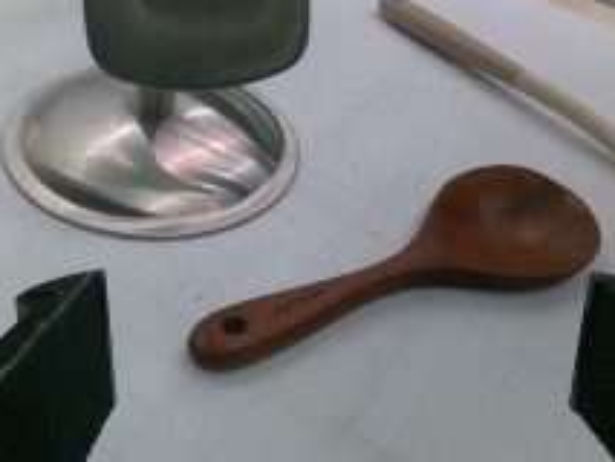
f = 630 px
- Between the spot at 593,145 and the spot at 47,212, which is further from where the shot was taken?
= spot at 593,145
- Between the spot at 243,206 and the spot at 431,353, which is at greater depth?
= spot at 243,206
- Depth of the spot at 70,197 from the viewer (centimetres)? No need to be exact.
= 28
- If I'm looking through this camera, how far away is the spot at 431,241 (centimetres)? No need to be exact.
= 28
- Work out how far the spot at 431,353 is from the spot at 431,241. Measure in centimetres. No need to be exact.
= 5
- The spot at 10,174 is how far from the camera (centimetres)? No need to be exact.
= 29
